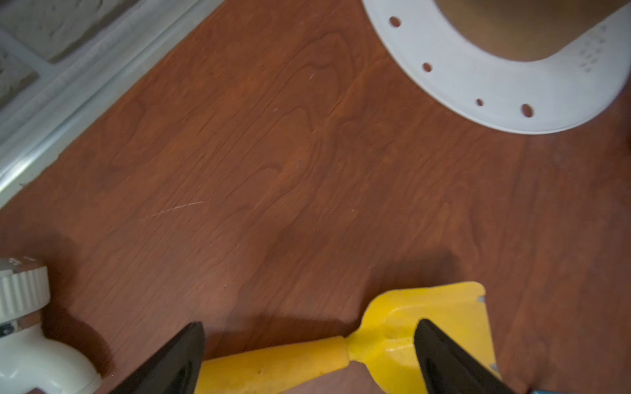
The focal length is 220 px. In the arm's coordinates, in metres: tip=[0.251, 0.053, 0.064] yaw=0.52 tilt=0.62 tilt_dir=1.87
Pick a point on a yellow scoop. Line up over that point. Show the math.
Yellow scoop: pixel (266, 371)
Spot straight below the gripper: (297, 290)
Gap right in the picture: about -0.020 m
Gap up in the picture: about -0.038 m
Picture right, in the arm's axes = (cos(yaw), sin(yaw)) = (cos(0.52), sin(0.52)) = (0.868, 0.497)
Picture up, in the arm's axes = (-sin(yaw), cos(yaw)) = (-0.497, 0.868)
Move = gap right * picture right + gap up * picture up = -0.020 * (0.868, 0.497) + (-0.038) * (-0.497, 0.868) = (0.002, -0.043) m
Goal = tip + move = (0.251, 0.053) + (0.002, -0.043) = (0.253, 0.010) m
Length of the move = sqrt(0.002^2 + (-0.043)^2) = 0.043 m
Already lined up (within 0.02 m)? 0.043 >= 0.02, so no
